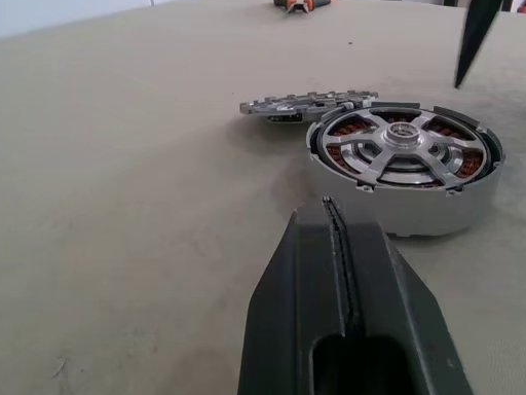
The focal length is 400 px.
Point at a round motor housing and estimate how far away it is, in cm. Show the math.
Location: (420, 167)
Edges: (310, 165), (500, 174)
Apparent span = sqrt((500 - 310)**2 + (174 - 165)**2) = 190 px
True span ~ 8.8 cm
Distance from the camera = focal length * true span / apparent span = 400 * 8.8 / 190 = 18.5 cm
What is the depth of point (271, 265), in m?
0.073
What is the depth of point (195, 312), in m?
0.154
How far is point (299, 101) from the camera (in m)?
0.268
